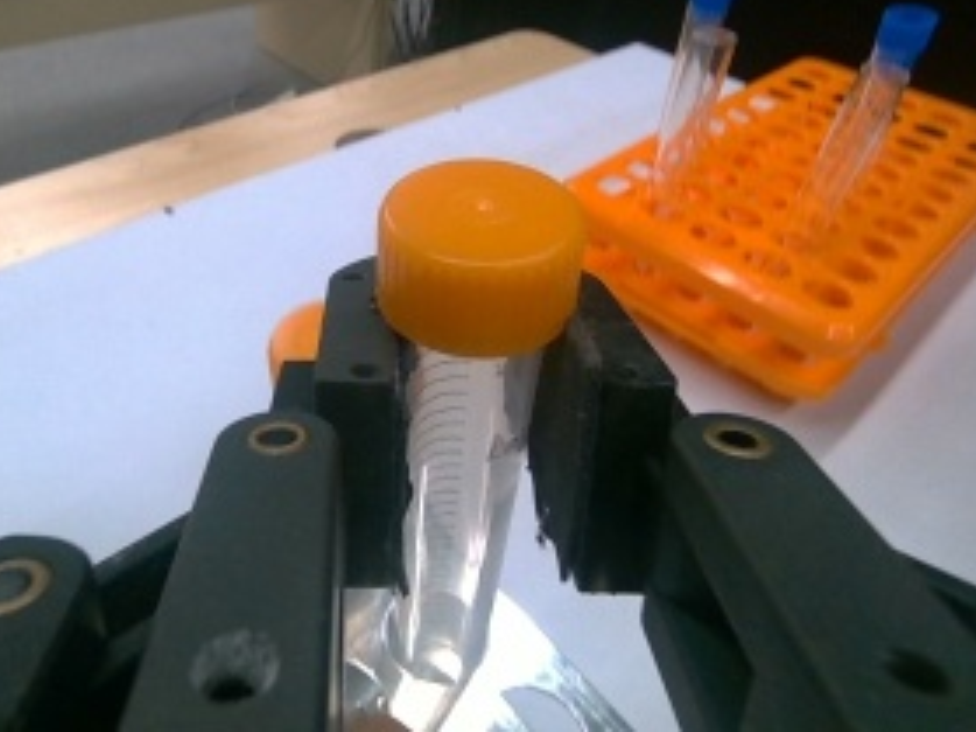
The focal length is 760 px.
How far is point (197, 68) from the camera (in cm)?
201.9
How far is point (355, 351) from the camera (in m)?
0.086
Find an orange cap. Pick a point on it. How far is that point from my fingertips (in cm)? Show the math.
Where the fingertips would meet: at (448, 325), depth: about 11.2 cm
Orange cap: at (481, 253), depth: about 8.3 cm
Ahead = object depth - fingertip depth = 8.3 - 11.2 = -2.9 cm
Right of the fingertips: about 0.1 cm
Down from the fingertips: about -0.8 cm
Distance = sqrt(ahead^2 + right^2 + down^2) = sqrt((-2.9)^2 + 0.1^2 + (-0.8)^2) = 3.0 cm
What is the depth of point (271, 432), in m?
0.074
